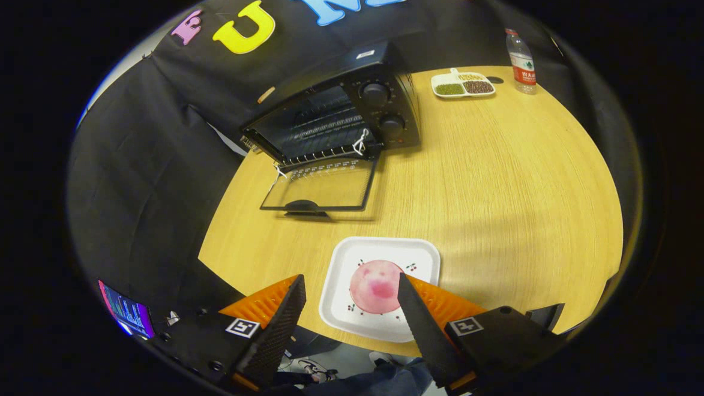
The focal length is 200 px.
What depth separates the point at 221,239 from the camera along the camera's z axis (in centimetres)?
52.6

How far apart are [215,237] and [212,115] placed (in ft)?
2.735

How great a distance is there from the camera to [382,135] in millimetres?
313

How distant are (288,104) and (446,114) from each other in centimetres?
29.8

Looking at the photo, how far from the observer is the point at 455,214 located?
240 millimetres

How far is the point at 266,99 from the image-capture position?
1.266 ft

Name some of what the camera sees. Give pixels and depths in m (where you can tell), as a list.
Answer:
- food [375, 286]: 0.233 m
- toaster oven [350, 114]: 0.429 m
- white tray [424, 255]: 0.233 m
- water bottle [522, 61]

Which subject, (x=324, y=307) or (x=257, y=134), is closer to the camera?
(x=324, y=307)

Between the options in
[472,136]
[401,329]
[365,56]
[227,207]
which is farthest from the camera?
[227,207]

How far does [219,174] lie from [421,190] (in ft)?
3.705

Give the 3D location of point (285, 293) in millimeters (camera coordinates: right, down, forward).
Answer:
(-43, 70, 108)

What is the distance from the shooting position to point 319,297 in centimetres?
27.3

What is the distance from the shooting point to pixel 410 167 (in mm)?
317

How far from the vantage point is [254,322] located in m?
0.065

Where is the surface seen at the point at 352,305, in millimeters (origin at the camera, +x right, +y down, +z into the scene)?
(0, 170, 234)

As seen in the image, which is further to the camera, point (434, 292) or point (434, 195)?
point (434, 195)

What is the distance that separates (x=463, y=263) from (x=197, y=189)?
47.08 inches

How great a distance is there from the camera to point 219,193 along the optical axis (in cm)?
97.4
